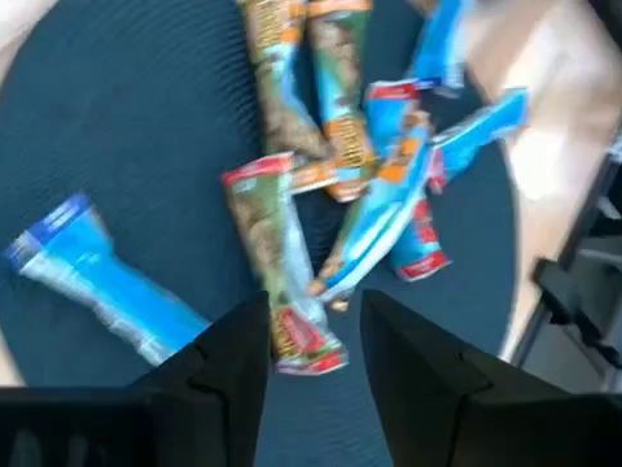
Q1. For the blue bar at x=103, y=280 to have a larger x coordinate than the green-and-red bar at x=280, y=253, which way must the x-axis increase across the image: left or right?
A1. left

Q2. If the blue bar at x=103, y=280 swapped spots with whatever lies at the centre of the frame, would the blue bar at x=103, y=280 head left or right?
A2. right

